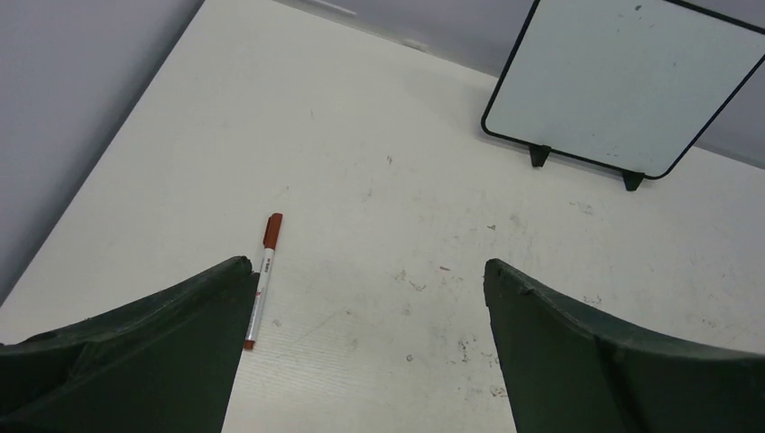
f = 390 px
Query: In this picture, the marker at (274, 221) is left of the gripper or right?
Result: left
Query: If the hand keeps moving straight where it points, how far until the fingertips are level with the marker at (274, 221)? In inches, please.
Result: 7.1
